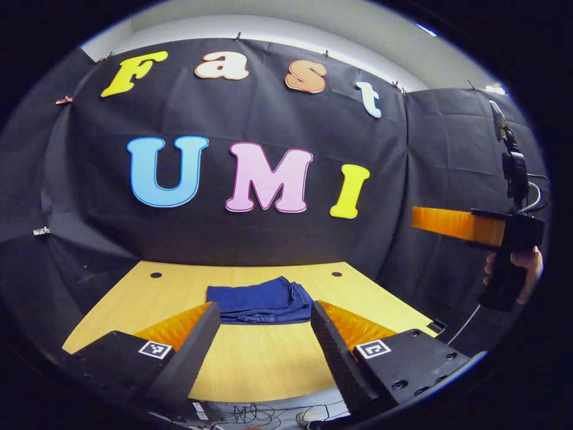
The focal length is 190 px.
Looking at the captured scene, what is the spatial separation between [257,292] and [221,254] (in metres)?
0.28

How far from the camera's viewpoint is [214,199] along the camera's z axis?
2.297 feet

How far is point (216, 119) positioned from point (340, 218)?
2.508 feet

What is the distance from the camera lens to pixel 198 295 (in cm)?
58.0

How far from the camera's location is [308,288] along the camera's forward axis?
0.73 meters

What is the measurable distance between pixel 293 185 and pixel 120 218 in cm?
77.9

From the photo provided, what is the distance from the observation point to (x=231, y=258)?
831mm

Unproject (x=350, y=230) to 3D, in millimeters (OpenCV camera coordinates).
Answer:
(344, 91, 986)

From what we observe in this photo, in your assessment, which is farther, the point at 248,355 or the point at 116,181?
the point at 116,181

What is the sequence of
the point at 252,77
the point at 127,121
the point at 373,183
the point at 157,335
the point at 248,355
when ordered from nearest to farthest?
the point at 157,335 < the point at 248,355 < the point at 127,121 < the point at 252,77 < the point at 373,183

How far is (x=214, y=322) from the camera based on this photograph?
11.3 centimetres

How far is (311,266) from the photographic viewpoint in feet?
3.15

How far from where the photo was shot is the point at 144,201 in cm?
59.6

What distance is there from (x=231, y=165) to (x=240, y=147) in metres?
0.08

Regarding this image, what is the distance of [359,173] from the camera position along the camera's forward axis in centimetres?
89.5

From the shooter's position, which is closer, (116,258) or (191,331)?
(191,331)

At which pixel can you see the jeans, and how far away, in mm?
(259, 300), 602 mm

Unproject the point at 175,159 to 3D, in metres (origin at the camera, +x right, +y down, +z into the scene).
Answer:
(-0.405, -0.241, 0.596)

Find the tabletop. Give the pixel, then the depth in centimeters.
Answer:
(255, 358), 33.2 centimeters
